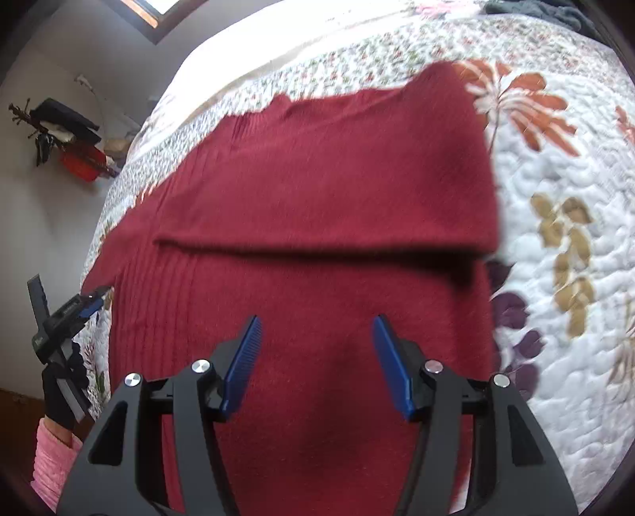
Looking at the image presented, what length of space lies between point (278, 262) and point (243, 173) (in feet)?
0.387

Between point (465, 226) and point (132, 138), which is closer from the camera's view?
point (465, 226)

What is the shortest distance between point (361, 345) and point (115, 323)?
1.180 ft

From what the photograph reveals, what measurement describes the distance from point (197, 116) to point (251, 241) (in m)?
0.426

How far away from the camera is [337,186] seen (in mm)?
172

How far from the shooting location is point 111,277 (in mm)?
306

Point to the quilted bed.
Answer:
[564, 278]

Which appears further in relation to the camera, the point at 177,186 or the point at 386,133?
the point at 177,186

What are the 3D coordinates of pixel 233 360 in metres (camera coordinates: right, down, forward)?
(-0.031, 0.037, 0.081)

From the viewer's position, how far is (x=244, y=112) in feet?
0.967

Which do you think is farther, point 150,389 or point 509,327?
point 509,327

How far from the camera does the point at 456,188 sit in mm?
121

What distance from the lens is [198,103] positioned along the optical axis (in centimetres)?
43.9

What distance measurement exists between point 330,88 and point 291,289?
0.248m

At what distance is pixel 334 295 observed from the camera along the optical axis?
0.483 feet

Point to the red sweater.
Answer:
(318,191)

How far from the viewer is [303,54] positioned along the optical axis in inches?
12.36

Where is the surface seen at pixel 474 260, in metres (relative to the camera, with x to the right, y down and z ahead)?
(0.083, 0.000, 0.112)

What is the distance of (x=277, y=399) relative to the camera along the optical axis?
0.466ft
